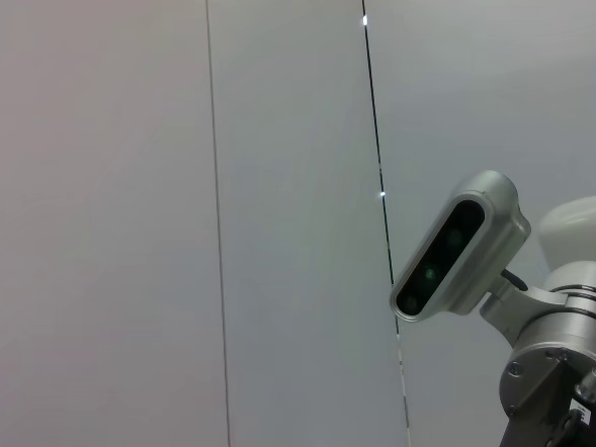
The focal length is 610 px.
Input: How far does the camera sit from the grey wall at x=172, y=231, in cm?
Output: roughly 54.5cm
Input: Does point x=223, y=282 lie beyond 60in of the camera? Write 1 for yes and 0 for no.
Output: 0
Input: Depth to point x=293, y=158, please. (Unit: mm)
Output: roughly 734mm
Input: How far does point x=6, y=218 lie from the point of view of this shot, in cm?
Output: roughly 41.7cm
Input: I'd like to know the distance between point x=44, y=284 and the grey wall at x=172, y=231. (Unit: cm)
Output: roughly 13.6cm
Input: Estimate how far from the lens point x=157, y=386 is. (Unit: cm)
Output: roughly 50.0cm
